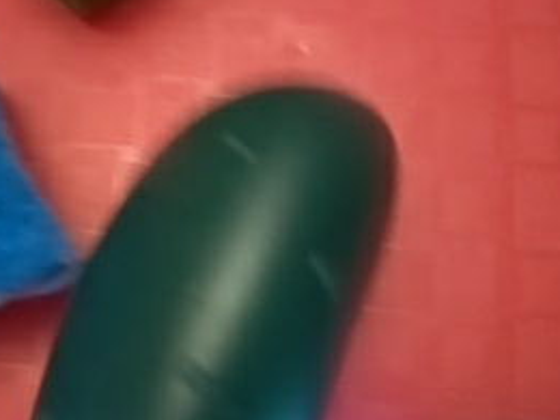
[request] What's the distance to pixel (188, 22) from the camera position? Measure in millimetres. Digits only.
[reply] 84
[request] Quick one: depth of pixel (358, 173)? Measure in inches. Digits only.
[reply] 2.3
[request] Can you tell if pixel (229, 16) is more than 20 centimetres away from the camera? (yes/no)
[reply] No
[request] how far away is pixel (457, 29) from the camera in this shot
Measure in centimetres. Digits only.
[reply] 8.5
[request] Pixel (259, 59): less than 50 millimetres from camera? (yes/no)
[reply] No
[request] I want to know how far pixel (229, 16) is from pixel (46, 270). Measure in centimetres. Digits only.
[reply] 4.1
